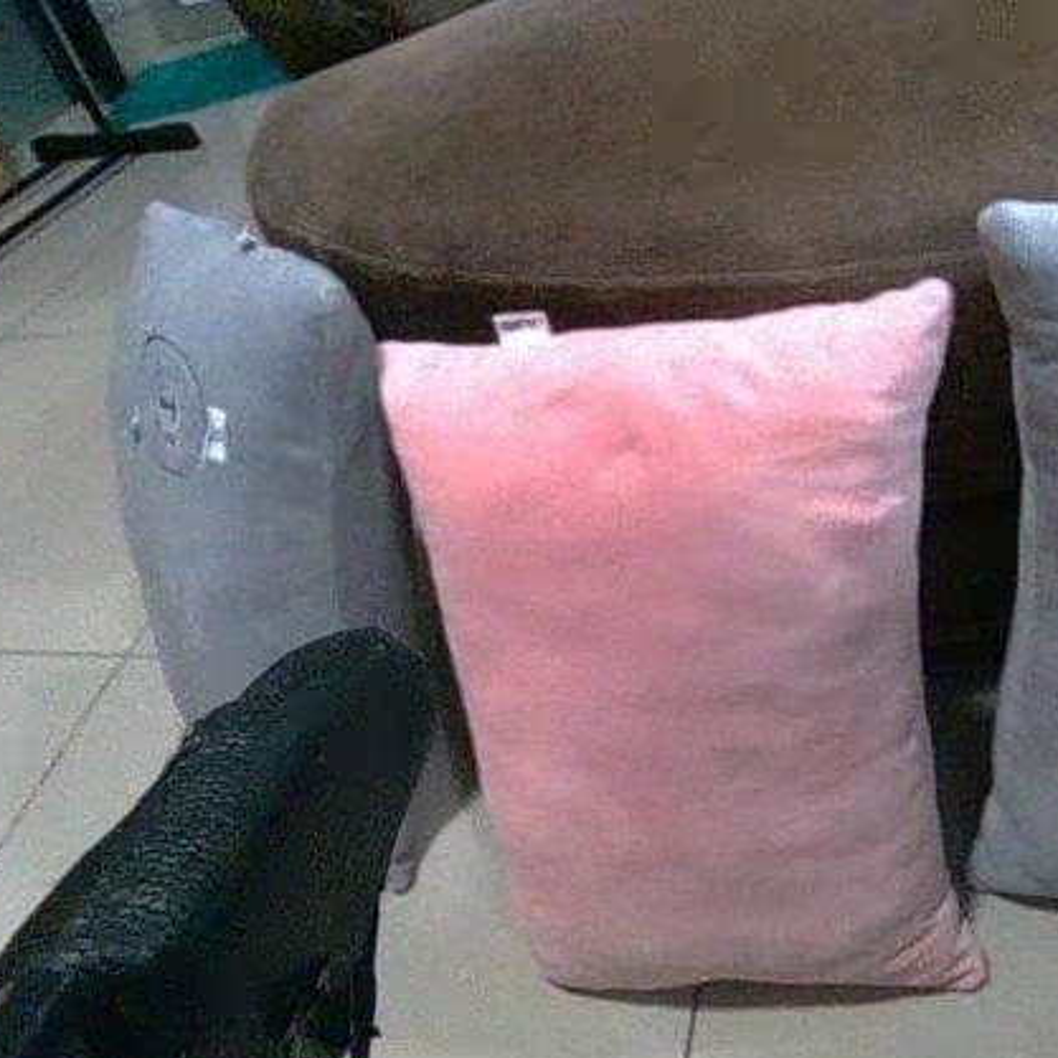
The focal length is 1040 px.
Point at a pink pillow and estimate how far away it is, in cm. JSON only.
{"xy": [666, 513], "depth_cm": 46.3}
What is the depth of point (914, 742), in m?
0.539
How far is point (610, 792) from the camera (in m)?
0.537
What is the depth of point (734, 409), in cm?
44.9
